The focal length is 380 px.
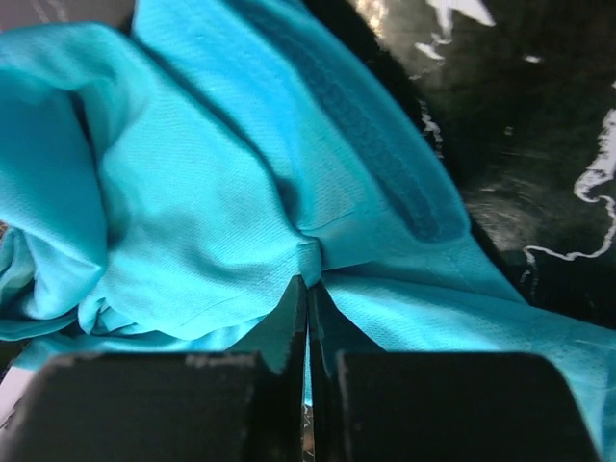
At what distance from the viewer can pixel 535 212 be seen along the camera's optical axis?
0.317 feet

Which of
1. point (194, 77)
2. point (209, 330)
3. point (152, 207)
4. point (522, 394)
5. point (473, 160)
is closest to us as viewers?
point (522, 394)

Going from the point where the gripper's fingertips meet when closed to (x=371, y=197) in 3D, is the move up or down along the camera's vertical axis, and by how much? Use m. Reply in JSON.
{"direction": "up", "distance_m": 0.030}

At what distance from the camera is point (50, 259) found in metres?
0.189

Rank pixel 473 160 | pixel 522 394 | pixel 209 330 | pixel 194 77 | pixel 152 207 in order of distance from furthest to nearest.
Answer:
pixel 209 330 > pixel 152 207 > pixel 194 77 > pixel 473 160 > pixel 522 394

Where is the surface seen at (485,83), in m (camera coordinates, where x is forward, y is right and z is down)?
(0.082, 0.038, -0.033)

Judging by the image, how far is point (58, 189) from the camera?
149mm

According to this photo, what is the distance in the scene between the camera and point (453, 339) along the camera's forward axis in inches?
4.78

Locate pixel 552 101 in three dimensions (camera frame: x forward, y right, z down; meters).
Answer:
(0.078, 0.051, -0.028)

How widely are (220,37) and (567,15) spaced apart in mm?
80

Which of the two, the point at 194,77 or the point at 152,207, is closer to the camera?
the point at 194,77

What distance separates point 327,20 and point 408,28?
2.0cm

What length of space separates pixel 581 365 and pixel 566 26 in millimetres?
95

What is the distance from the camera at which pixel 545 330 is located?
11.2 cm

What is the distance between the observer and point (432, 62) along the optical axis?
85 mm

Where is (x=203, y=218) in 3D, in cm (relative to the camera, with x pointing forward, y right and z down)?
(14.6, -4.2, -0.6)

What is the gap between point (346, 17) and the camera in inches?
3.44

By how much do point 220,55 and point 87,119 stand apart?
7.6 centimetres

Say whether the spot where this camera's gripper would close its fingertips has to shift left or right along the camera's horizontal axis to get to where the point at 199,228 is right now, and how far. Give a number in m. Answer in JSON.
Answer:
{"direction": "left", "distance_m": 0.043}

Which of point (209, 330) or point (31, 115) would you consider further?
point (209, 330)

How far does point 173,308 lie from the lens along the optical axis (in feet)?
0.619

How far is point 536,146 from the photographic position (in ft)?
0.282

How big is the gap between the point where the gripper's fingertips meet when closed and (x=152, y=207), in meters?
0.072

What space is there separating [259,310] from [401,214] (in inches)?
3.04

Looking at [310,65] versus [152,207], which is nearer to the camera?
[310,65]

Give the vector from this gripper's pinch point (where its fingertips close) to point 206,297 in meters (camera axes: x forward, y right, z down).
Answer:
(0.020, -0.046, 0.009)

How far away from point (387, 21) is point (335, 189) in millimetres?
46
